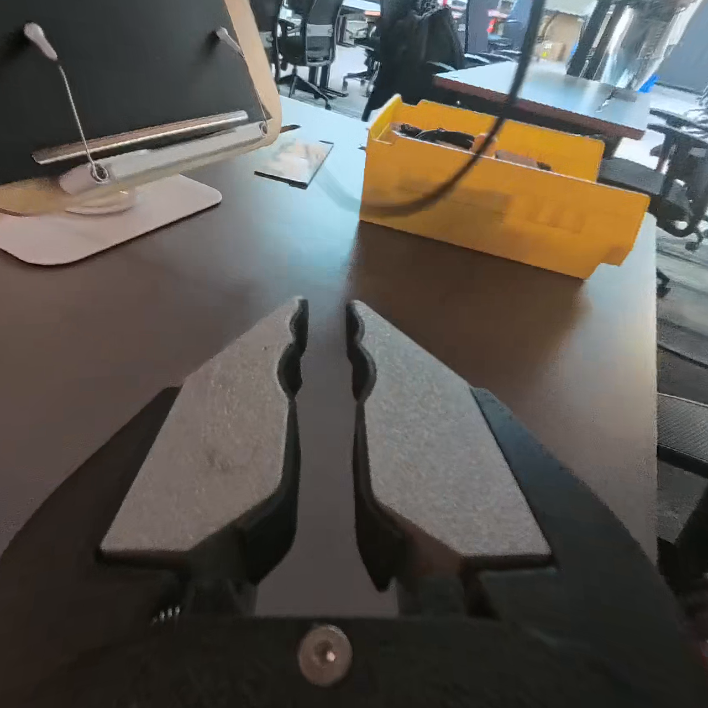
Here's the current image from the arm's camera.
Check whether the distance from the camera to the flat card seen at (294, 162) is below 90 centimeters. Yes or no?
yes
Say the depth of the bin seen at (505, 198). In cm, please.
Somewhere near 46.2 centimeters.
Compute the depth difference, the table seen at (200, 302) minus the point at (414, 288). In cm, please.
That's about -7.7 centimeters.
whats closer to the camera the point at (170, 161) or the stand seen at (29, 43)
That's the stand seen at (29, 43).
